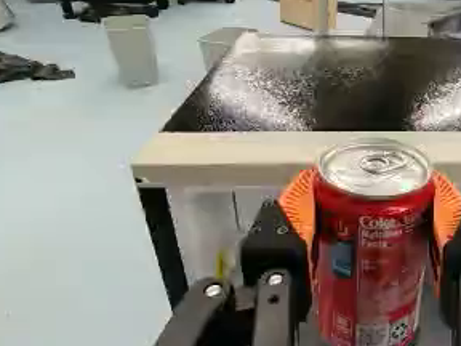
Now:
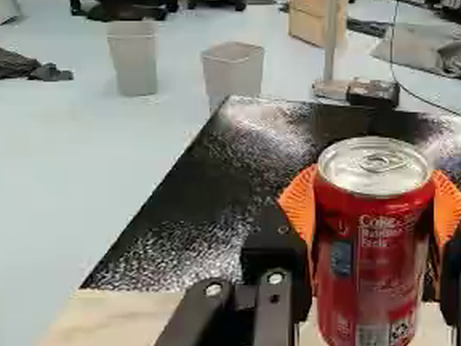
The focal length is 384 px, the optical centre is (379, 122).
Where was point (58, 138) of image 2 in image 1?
[70, 130]
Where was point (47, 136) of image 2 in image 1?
[59, 129]
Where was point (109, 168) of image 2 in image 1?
[123, 152]
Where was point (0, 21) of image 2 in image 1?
out of view
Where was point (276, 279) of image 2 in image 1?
on the gripper
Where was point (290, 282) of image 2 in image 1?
on the gripper
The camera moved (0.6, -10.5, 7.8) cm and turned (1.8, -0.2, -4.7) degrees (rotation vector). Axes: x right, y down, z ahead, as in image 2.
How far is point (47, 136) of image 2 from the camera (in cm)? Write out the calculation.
Match in image 1: (59, 129)
Lens distortion: too large to triangulate
Estimated depth ≈ 179.6 cm
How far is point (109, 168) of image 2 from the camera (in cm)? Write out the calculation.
Match in image 1: (123, 152)
Lens distortion: small
Corrected for the turn = (123, 152) rotated by (-1.8, 0.2, 4.7) degrees = (122, 143)
Shift in y = 143 - 168 = -25 px
Pixels from centre = 143 - 122 = 21 px
Depth = (focal length × move down - pixels from centre × move ahead) / shift = (384 × (-10.5) - 21 × 7.8) / (-25) = (-4032 - 163.8) / (-25) = -4195.8 / (-25) = 167.8 cm
